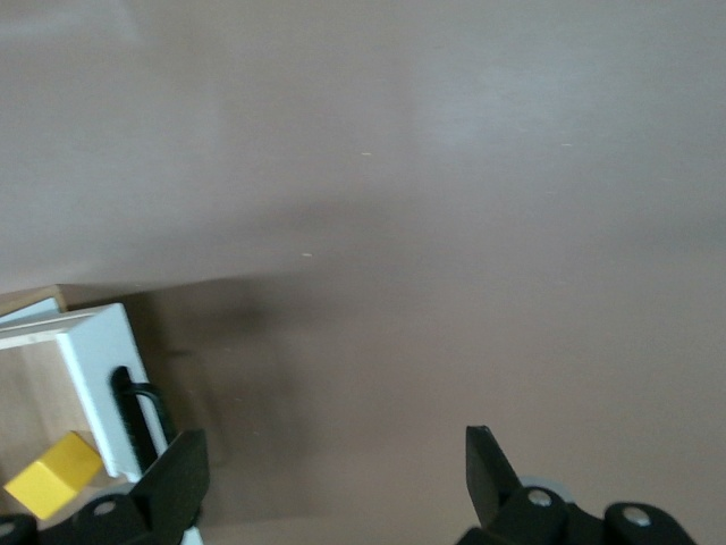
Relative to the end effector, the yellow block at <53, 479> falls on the left.
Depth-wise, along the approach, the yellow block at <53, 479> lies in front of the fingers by 251 mm.
